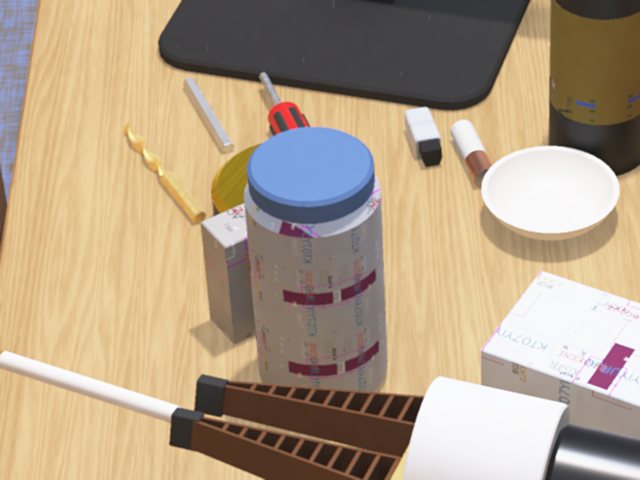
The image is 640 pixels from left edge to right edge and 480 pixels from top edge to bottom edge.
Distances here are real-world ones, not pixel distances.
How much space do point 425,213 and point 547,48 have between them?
18.1 centimetres

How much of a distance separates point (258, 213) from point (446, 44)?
1.133 feet

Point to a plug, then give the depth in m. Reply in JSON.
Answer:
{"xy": [423, 136], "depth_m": 1.473}

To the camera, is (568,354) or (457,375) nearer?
(568,354)

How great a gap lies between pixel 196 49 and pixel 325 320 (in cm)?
34.4

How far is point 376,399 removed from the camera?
120.7 centimetres

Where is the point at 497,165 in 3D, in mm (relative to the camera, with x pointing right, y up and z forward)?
(104, 44, 1440)

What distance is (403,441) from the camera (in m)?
1.185

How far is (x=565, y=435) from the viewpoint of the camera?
1136 mm

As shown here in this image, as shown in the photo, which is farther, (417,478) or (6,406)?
(6,406)

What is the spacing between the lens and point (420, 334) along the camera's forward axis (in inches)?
53.64

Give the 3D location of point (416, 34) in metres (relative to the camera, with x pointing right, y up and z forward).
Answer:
(0.062, 0.131, 1.564)

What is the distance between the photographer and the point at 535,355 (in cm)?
125.2

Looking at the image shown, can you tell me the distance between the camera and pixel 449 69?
1533mm

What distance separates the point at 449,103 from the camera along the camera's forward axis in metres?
1.511

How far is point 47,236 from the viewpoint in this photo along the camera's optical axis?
1443 mm

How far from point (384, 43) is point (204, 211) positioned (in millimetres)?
186

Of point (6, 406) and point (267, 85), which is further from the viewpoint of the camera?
point (267, 85)
